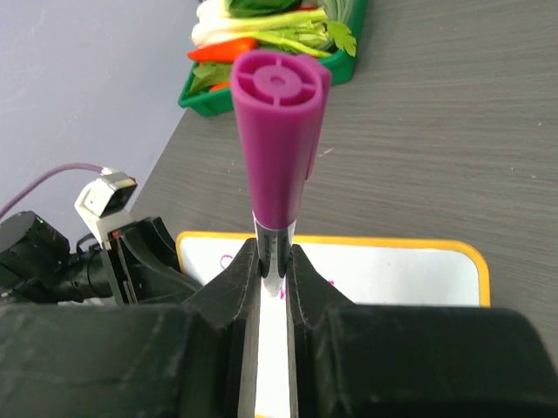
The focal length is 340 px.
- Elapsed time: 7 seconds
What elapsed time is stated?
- 7 seconds.
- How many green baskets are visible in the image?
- There is one green basket.
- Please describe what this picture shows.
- A gripper holds a marker with a magenta end above a yellow-edged whiteboard on a grey wood-grain surface, with a green basket of vegetables and another robotic device nearby.
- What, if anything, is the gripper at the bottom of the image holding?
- A magenta and white marker.
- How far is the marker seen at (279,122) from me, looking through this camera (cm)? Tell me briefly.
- About 4.8 cm from the camera.
